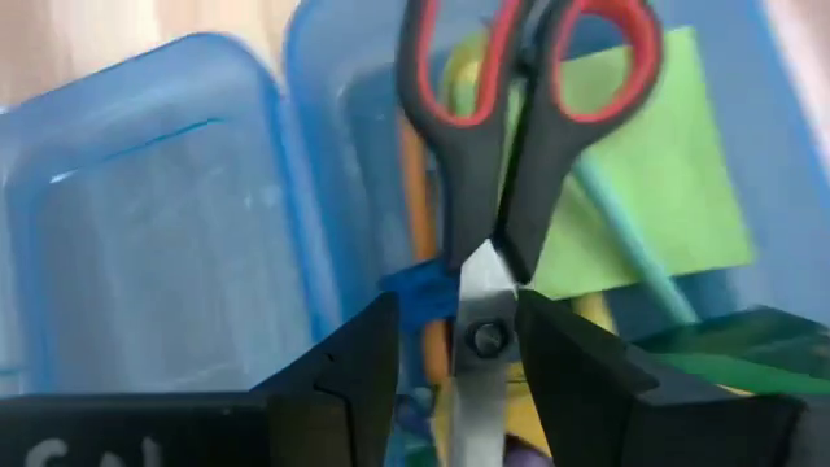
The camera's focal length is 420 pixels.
In a straight line, how far is the teal pen near (637, 247) from the fingertips? A rough figure will do. Tell me briefly. The fingertips are 0.06 m from the teal pen near (637, 247).
What's the forward offset of the orange pencil near (418, 213) from the fingertips along the tool axis? A rough figure will do. Tell me briefly. The orange pencil near (418, 213) is 0.04 m ahead.
What is the fingertip distance to the red-handled scissors near (472, 171)? A rough figure will do. Tell me briefly. I'd put it at 0.04 m.
Which way is the orange pencil near (418, 213) from the gripper, left or right? Tell me briefly. I'd say left.
